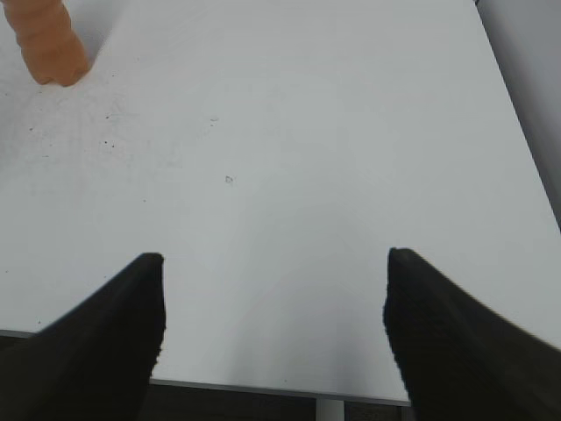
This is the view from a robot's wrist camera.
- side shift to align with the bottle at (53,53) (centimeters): 22.2 left
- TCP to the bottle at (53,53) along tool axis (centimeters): 36.9
